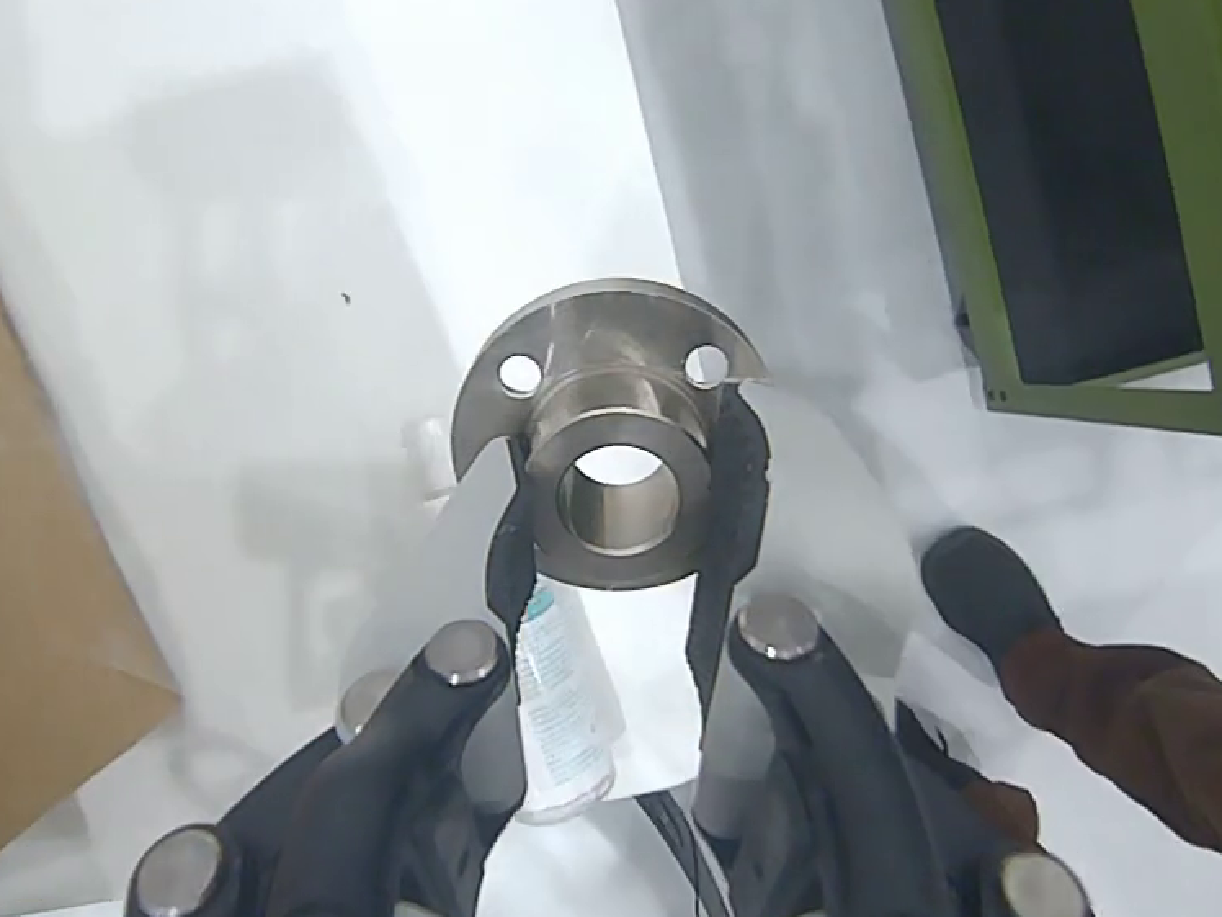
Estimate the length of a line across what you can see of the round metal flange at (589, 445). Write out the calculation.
Actual size ≈ 5.1 cm
Endpoints: (545, 573), (646, 281)
Apparent size = √((646 - 545)² + (573 - 281)²) = 309 px
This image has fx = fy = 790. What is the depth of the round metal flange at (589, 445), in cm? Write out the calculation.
Distance from the camera = focal length × actual size / apparent size = 790 × 5.1 / 309 = 13.0 cm
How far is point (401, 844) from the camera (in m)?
0.071
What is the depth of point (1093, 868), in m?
0.935
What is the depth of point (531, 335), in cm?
12.9
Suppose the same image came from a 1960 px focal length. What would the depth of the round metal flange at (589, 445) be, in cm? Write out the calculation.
Distance from the camera = focal length × actual size / apparent size = 1960 × 5.1 / 309 = 32.3 cm
